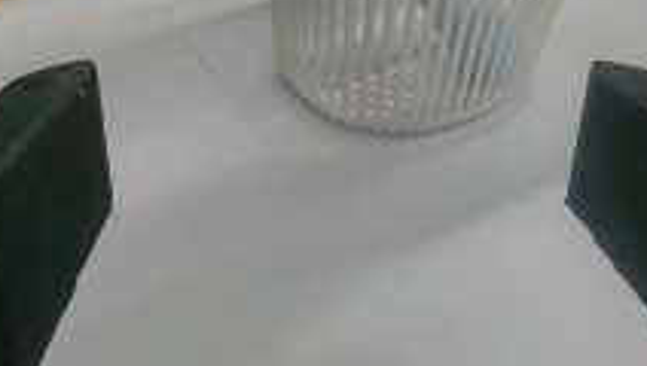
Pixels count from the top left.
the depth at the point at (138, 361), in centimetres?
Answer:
It's 21.8 centimetres away.
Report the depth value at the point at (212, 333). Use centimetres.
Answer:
22.6 centimetres from the camera.
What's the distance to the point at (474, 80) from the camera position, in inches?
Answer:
About 10.8 inches.
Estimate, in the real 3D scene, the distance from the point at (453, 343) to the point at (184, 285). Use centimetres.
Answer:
Roughly 9.6 centimetres.
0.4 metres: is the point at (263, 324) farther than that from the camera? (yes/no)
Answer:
No.
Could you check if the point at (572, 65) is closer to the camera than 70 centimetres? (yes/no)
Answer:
Yes.
